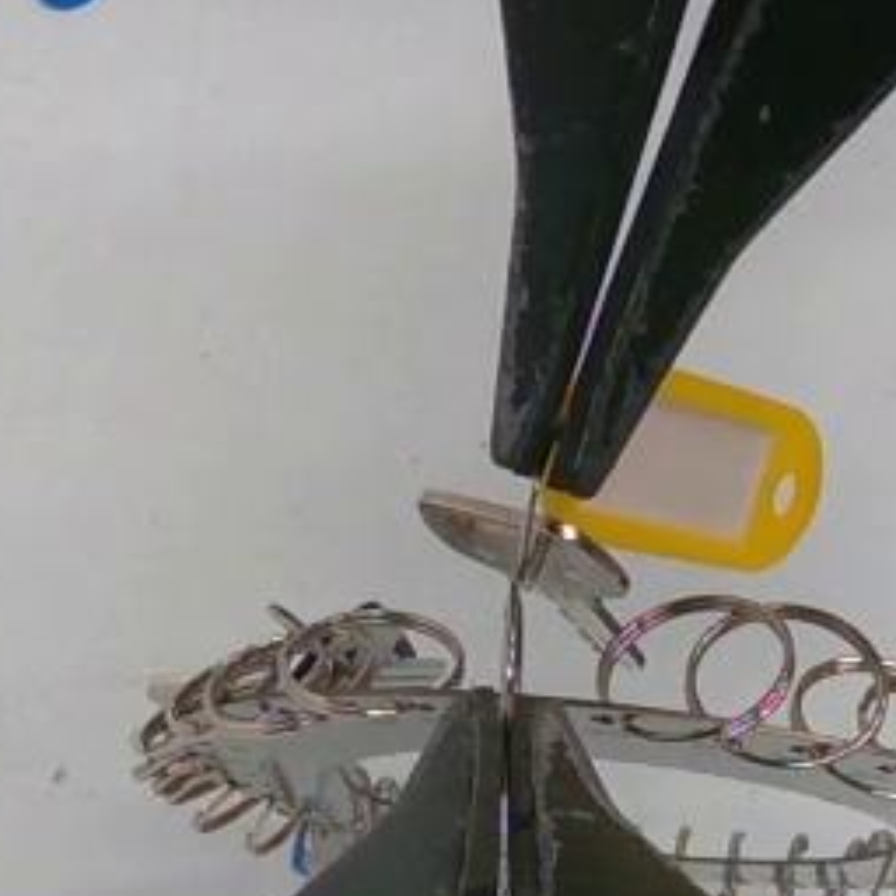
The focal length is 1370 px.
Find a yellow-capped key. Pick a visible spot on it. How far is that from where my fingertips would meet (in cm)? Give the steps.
Where the fingertips would meet: pixel (502, 726), depth ≈ 14.9 cm
Yellow-capped key: pixel (701, 477), depth ≈ 17.3 cm
Forward = object depth − fingertip depth = 17.3 − 14.9 = 2.4 cm
Right of the fingertips ≈ 2.5 cm
Down from the fingertips ≈ -2.9 cm
Distance = √(forward² + right² + down²) = √(2.4² + 2.5² + (-2.9)²) = 4.5 cm
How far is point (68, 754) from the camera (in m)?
0.36
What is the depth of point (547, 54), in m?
0.10
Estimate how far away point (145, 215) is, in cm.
41.9
